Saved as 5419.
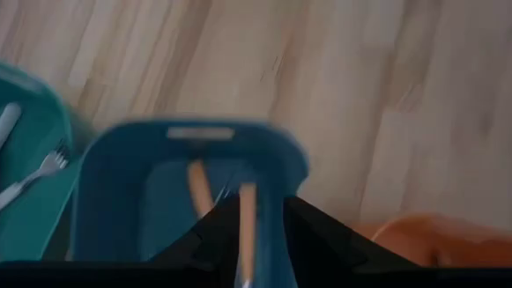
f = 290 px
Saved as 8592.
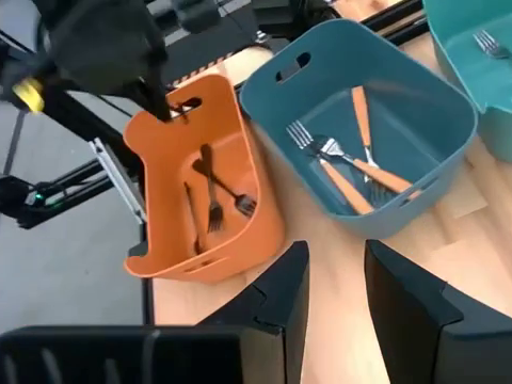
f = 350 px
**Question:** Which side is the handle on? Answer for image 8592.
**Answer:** right

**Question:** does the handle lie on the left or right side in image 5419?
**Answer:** left

